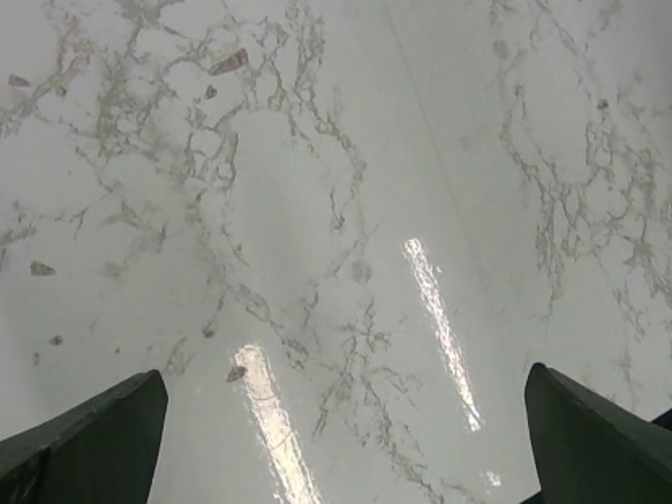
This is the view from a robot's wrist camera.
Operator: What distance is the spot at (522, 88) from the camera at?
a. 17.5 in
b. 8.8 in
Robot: a. 17.5 in
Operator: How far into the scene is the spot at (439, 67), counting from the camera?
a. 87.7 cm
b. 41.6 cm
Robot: b. 41.6 cm
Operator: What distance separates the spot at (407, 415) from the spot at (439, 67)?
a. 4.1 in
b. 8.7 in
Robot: b. 8.7 in
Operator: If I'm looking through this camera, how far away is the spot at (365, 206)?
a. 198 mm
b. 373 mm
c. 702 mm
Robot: b. 373 mm
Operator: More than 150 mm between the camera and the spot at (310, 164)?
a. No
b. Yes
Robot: b. Yes
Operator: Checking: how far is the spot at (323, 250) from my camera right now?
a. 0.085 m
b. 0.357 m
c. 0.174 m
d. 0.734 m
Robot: b. 0.357 m
